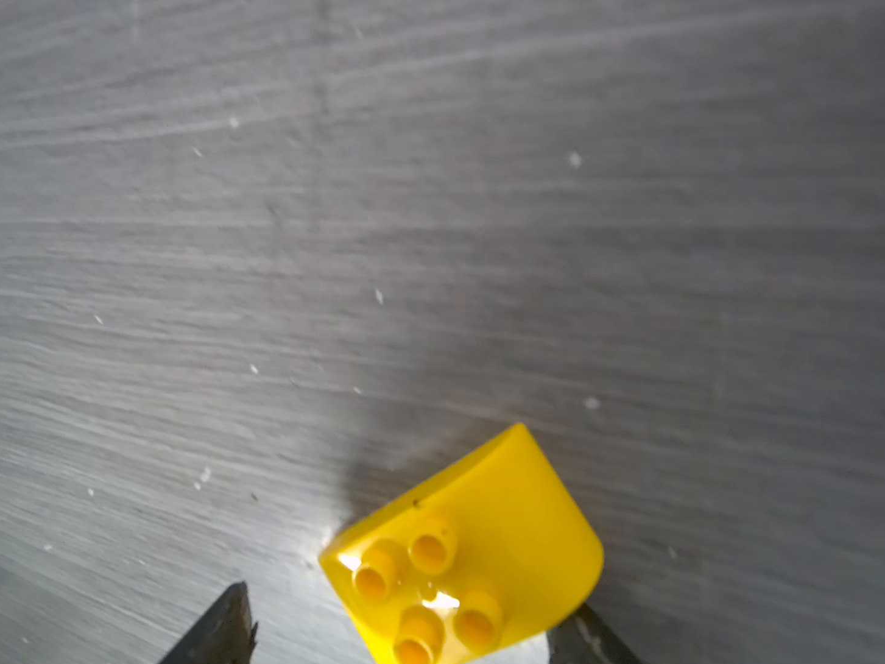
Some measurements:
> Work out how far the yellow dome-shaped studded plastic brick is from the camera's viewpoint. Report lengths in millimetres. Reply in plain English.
About 82 mm.
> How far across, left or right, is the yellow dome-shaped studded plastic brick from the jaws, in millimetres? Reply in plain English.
Around 11 mm right.
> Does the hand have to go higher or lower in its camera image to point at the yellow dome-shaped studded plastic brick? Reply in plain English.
Nudge it up.
